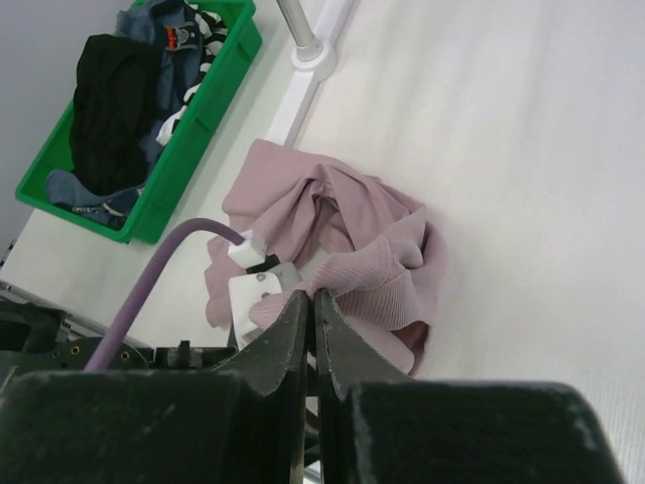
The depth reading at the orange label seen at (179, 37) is 0.509 metres.
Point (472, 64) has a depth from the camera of 0.447 metres.
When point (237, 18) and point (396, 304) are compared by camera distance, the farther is point (237, 18).
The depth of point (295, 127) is 0.491 metres.
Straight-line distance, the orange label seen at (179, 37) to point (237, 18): 0.101 metres.
